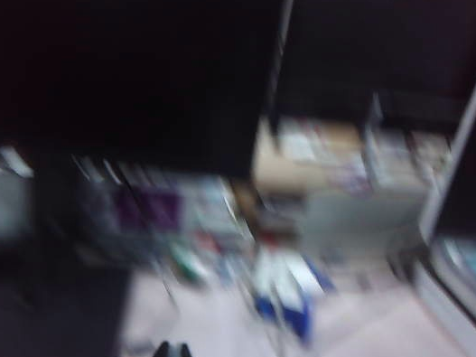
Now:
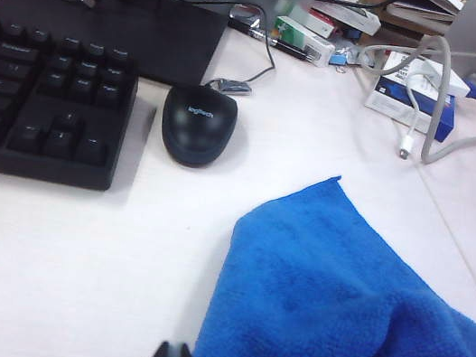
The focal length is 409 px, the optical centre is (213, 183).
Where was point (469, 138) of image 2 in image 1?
[328, 334]
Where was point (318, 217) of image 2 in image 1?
out of view
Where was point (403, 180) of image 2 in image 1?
out of view
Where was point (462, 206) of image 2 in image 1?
out of view
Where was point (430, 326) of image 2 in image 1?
out of view
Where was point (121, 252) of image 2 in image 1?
out of view
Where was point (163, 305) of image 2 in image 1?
out of view
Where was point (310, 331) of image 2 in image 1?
out of view
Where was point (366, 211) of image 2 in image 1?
out of view
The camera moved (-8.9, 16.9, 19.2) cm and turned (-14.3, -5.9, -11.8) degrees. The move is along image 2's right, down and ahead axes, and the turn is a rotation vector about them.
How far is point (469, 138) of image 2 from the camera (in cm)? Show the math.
In image 1: (328, 334)
Lens distortion: small
With the camera's turn undone = (328, 334) rotated by (14.3, 5.9, 11.8) degrees = (343, 252)
Shift in x = 343 - 469 = -126 px
Pixels from centre = 343 - 213 = 130 px
Depth = (focal length * move right - pixels from centre * move ahead) / shift = (409 * (-8.9) - 130 * 19.2) / (-126) = (-3640.1 - 2496) / (-126) = -6136.1 / (-126) = 48.7 cm
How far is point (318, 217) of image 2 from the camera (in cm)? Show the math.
In image 1: out of view, so can't triangulate
Estimated depth ~ 31.4 cm
